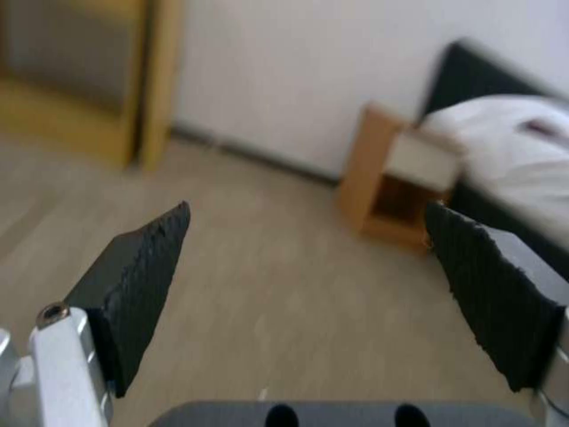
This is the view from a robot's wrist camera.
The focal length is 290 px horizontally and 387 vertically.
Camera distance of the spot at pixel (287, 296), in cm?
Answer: ~81.3 centimetres.
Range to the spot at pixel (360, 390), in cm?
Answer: ~65.3 centimetres.
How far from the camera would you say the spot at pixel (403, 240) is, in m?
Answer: ~1.329 metres.
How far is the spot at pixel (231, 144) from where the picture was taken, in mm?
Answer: ~1519 millimetres.
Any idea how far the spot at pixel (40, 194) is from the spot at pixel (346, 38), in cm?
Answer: ~133.5 centimetres.
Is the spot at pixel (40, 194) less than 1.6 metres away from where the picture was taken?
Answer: Yes.
